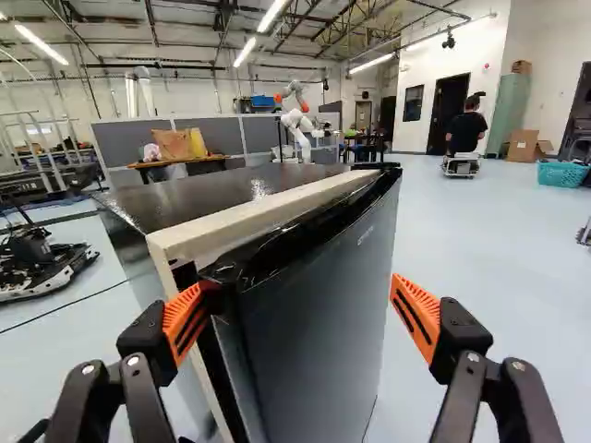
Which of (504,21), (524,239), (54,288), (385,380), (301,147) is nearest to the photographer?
(385,380)

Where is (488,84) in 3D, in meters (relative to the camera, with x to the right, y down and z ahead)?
(4.353, -3.498, 5.086)

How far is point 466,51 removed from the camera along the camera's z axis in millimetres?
5213

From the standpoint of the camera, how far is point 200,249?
197 mm

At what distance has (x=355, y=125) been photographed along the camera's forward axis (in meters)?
7.808

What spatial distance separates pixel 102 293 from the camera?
147.5cm

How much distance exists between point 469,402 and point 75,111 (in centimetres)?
717.7

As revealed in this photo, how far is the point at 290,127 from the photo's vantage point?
2.648 metres

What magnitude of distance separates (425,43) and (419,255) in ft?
23.683

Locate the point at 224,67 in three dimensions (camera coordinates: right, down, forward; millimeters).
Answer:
(-2156, -4406, 5845)

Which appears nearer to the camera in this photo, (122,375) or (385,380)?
(122,375)

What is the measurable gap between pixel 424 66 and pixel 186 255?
8337 millimetres

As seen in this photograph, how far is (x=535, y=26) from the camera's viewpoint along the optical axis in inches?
167.21

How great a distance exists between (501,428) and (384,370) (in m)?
0.944

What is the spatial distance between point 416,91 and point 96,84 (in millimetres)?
8172

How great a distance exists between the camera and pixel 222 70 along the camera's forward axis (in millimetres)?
5833

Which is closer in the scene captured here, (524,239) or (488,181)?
(524,239)

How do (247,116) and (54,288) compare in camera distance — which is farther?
(247,116)

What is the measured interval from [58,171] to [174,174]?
3045mm

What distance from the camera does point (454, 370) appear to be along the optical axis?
0.324 feet

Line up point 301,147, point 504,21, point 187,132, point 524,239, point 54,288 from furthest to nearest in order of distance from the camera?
1. point 504,21
2. point 301,147
3. point 187,132
4. point 524,239
5. point 54,288

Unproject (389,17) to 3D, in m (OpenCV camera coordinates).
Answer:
(2.252, -5.736, 5.722)

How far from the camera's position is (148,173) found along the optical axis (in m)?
2.519
